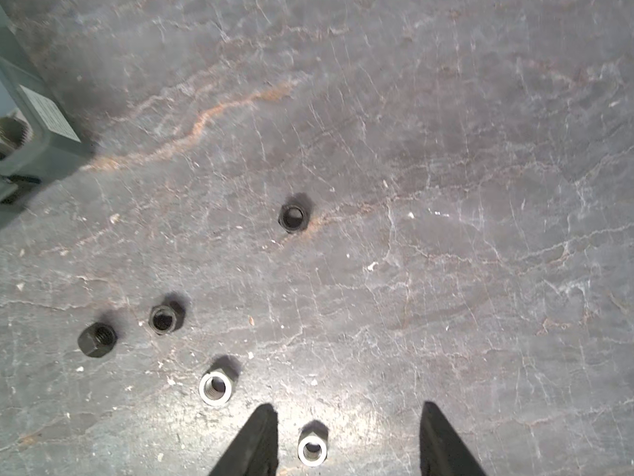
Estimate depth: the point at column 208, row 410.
approx. 25.5 centimetres

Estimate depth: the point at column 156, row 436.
approx. 25.8 centimetres

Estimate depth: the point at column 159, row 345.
approx. 26.0 centimetres

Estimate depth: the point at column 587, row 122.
approx. 22.7 centimetres

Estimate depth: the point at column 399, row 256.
approx. 24.1 centimetres

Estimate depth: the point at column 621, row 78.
approx. 22.5 centimetres

